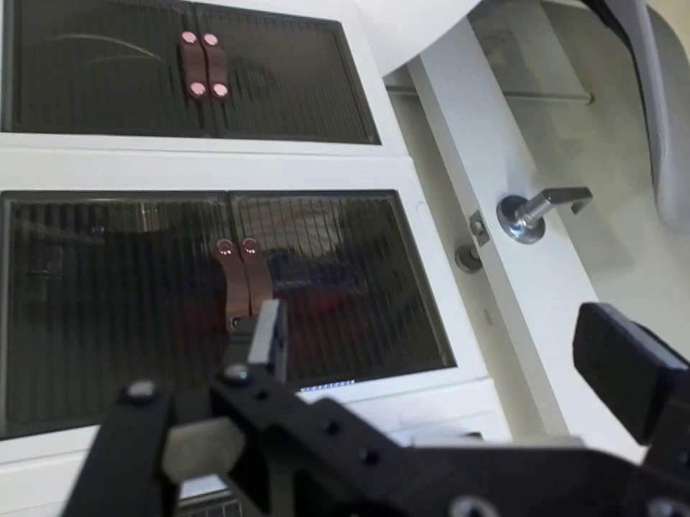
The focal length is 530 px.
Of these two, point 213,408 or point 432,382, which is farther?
point 432,382

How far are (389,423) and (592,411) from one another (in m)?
0.462

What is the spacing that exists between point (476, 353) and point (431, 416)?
0.090 metres

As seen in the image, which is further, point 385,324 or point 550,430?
point 550,430

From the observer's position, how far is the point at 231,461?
115 mm

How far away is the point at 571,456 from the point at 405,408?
1.282 ft

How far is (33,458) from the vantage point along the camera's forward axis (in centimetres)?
36.2

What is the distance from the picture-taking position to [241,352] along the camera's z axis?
0.429ft

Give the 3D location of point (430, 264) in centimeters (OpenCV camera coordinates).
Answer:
(9.1, 0.6, 56.5)

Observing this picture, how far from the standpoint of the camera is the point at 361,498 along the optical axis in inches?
3.09

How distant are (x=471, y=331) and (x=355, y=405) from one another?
0.156 m

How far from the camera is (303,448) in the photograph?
87 millimetres

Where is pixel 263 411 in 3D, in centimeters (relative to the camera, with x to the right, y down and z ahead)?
(-1.6, 3.0, 10.3)

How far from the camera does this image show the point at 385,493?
0.078m

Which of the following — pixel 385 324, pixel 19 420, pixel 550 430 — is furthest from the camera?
pixel 550 430

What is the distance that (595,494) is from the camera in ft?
0.285

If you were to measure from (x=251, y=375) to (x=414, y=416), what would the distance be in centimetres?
38.5

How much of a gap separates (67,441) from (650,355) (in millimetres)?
383

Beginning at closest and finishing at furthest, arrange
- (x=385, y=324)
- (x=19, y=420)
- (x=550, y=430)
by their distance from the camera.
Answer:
(x=19, y=420) < (x=385, y=324) < (x=550, y=430)

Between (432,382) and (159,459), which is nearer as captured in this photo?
(159,459)

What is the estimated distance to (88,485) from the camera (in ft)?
0.273

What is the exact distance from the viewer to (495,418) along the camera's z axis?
0.504 metres

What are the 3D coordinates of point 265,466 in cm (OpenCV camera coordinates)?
(-1.5, 4.0, 10.1)
